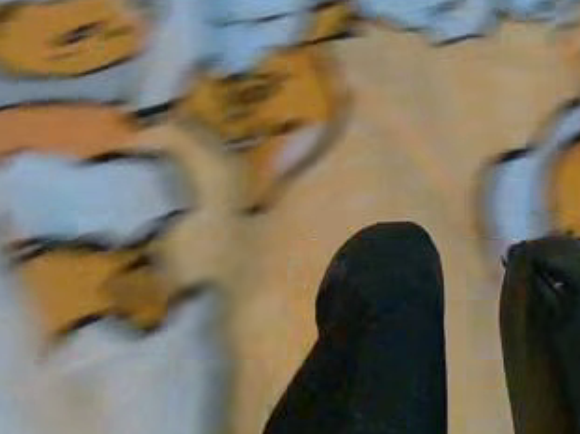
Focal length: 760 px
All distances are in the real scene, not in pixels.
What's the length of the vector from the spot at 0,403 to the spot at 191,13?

10.8 inches

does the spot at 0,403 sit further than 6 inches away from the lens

Yes

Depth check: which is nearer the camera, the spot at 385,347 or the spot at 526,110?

The spot at 385,347

